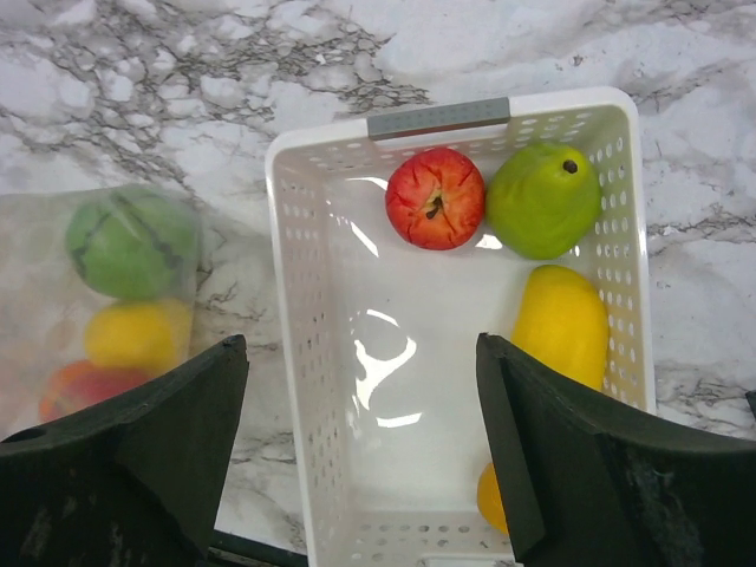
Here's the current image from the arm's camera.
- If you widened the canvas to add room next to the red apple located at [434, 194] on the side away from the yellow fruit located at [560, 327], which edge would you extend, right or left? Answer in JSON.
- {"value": "left"}
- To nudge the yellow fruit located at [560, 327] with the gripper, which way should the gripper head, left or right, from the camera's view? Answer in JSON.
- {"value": "right"}
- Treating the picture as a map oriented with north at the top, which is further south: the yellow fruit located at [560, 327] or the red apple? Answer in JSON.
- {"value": "the yellow fruit"}
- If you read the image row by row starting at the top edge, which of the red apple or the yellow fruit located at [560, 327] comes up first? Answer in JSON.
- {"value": "the red apple"}
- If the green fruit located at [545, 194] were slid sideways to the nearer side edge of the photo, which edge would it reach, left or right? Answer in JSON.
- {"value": "right"}
